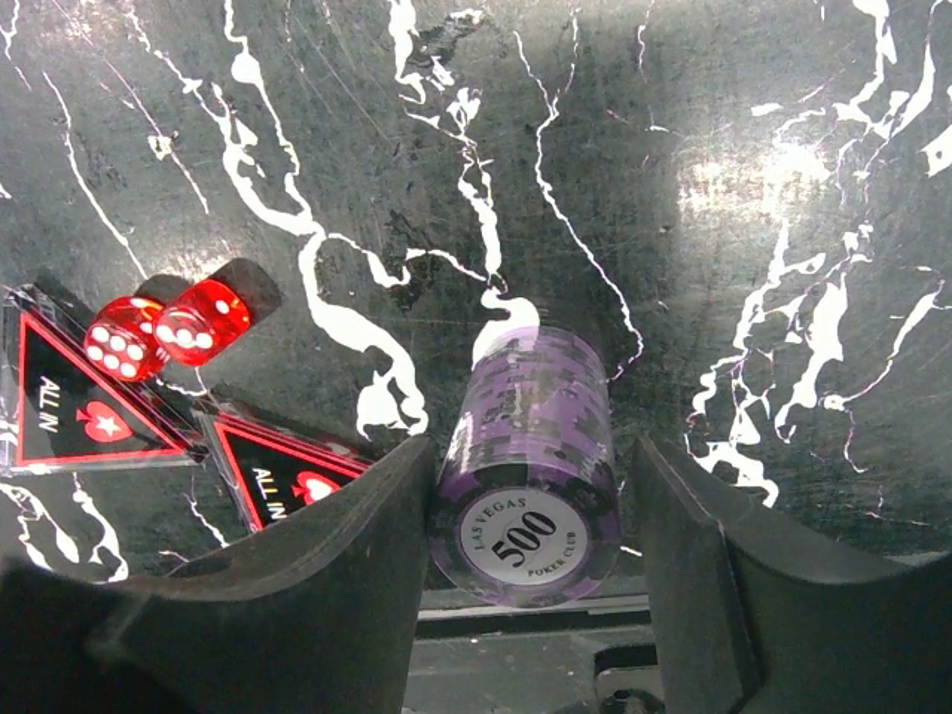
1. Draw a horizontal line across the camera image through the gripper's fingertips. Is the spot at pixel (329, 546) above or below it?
below
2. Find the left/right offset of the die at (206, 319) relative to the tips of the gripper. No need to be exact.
left by 81mm
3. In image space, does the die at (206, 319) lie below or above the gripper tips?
above
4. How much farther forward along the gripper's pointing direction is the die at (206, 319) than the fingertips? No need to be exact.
37mm
